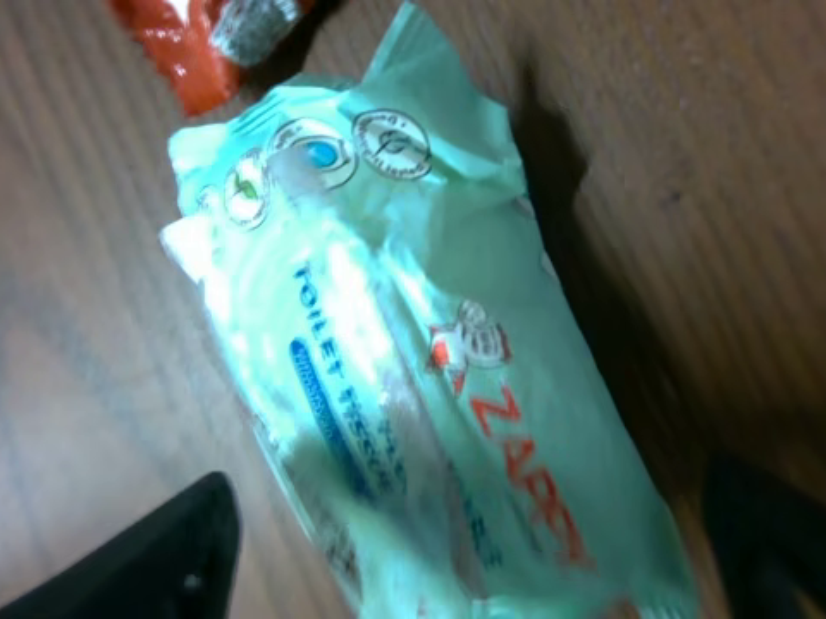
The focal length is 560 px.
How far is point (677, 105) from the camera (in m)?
0.107
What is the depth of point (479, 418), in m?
0.084
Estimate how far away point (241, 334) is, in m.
0.094
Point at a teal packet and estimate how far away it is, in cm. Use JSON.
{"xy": [353, 241], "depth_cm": 8.2}
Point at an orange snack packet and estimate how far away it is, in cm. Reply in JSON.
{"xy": [205, 36], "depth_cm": 11.2}
